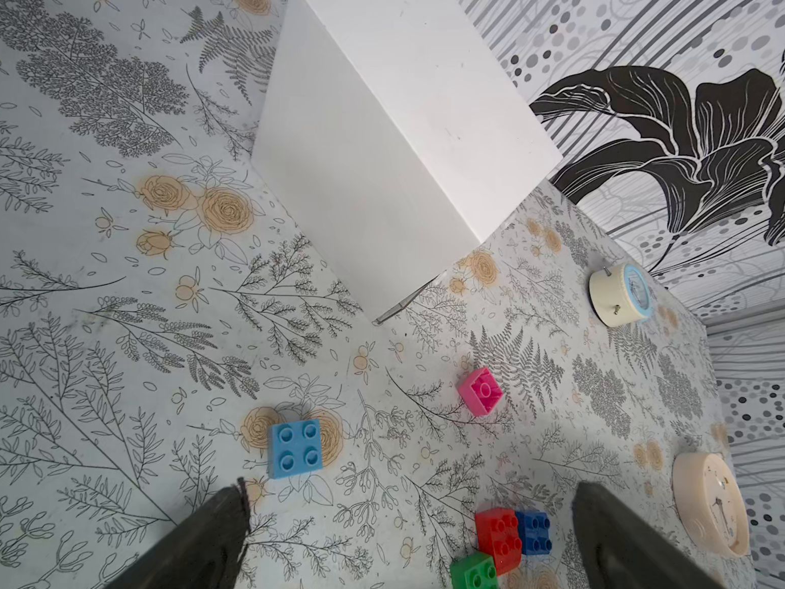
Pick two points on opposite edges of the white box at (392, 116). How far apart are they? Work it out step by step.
Real size ≈ 20.3 cm
Edges: (279, 200), (486, 47)
Size in pixels = √((486 - 279)² + (200 - 47)²) = 257 px
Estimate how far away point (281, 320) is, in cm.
26.9
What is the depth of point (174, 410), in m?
0.217
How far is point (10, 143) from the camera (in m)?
0.214
